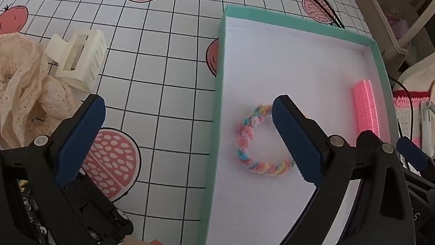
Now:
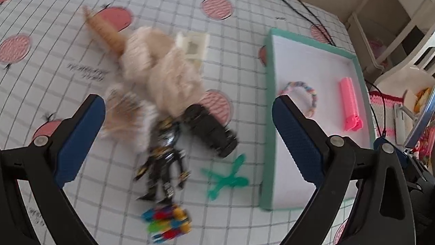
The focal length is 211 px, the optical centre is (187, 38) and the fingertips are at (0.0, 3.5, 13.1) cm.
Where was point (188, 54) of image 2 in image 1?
[64, 69]
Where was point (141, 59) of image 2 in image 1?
out of view
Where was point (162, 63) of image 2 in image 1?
[5, 92]
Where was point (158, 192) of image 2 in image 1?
out of view
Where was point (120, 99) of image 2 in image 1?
out of view
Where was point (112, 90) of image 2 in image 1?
out of view
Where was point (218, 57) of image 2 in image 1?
[130, 66]
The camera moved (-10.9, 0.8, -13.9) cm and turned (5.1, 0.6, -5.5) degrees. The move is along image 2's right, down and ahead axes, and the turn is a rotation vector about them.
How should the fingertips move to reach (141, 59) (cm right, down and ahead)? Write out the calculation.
In image 1: out of view, so can't triangulate
Depth by eye ≈ 24.0 cm
Right of the camera = (x − centre x) × depth / focal length = (141 − 187) × 24.0 / 211 = -5.2 cm
Down from the camera = (y − centre y) × depth / focal length = (59 − 38) × 24.0 / 211 = 2.4 cm
Offset = (right, down, depth) − fingertips = (-5.2, 2.4, 24.0) − (0.0, 3.5, 13.1) = (-5.2, -1.1, 10.9) cm
If I closed now, would that point be between the fingertips? no
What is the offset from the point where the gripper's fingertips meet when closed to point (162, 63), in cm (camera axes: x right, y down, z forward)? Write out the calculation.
In image 1: (5, 92)
Lens distortion: too large to triangulate
Depth by eye ≈ 24.0 cm
Right of the camera = (x − centre x) × depth / focal length = (162 − 187) × 24.0 / 211 = -2.8 cm
Down from the camera = (y − centre y) × depth / focal length = (63 − 38) × 24.0 / 211 = 2.8 cm
Offset = (right, down, depth) − fingertips = (-2.8, 2.8, 24.0) − (0.0, 3.5, 13.1) = (-2.8, -0.7, 10.9) cm
If I closed now, would that point be between the fingertips? no
